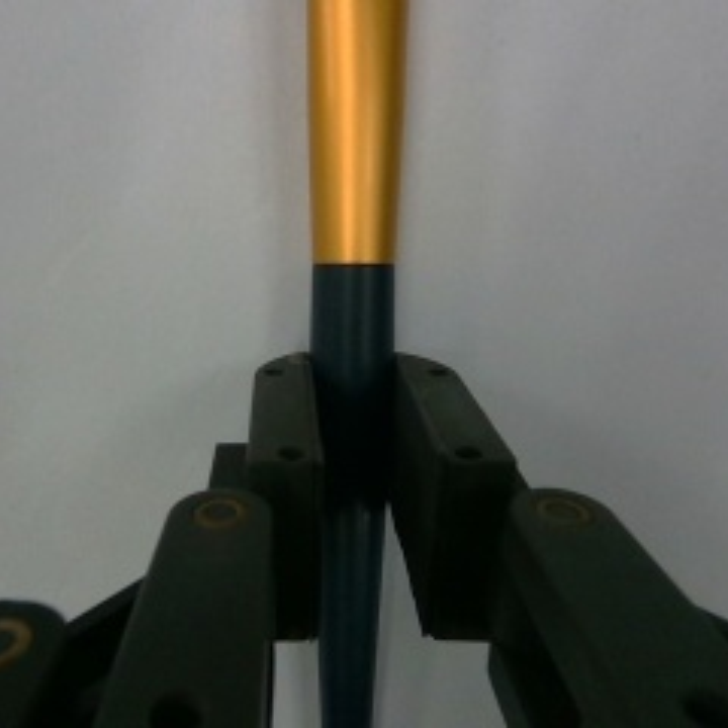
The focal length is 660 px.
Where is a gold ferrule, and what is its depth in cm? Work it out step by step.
Position in the image: (338, 128)
Endpoints: (310, 131), (398, 131)
Size in pixels = 398 - 310 = 88 px
Real size ≈ 1.2 cm
Depth = focal length × real size / size in pixels = 660 × 1.2 / 88 = 9.0 cm
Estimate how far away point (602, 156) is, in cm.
11.1
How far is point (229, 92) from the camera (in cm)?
11.1
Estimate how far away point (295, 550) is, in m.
0.07
